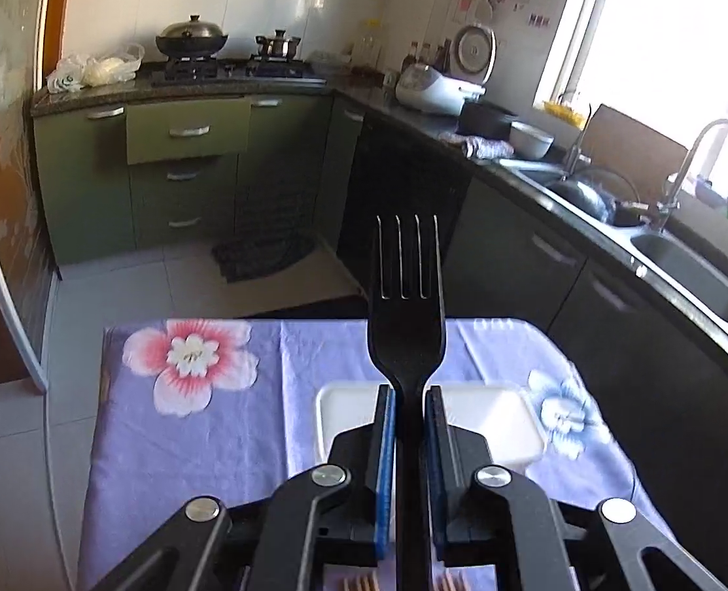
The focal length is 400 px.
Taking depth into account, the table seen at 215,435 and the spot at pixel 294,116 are one thousand five hundred millimetres apart.
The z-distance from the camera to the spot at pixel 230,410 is three hundred ninety-one millimetres.
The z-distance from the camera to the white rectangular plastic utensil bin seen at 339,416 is two hundred thirty-five millimetres.
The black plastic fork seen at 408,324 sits one hundred thirty-six millimetres from the camera.
